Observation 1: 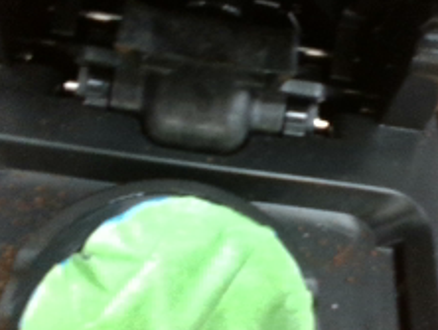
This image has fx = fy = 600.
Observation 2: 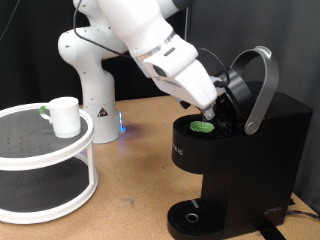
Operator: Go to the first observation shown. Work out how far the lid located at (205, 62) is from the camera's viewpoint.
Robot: The camera is 10.3 cm from the lid located at (205, 62).
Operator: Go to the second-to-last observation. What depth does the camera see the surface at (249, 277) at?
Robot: 11.5 cm.
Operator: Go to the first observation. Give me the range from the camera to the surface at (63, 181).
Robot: Around 13.0 cm.
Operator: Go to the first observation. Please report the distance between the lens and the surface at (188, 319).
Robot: Its depth is about 11.1 cm.
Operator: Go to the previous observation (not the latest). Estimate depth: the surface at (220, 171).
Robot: Depth: 12.7 cm.
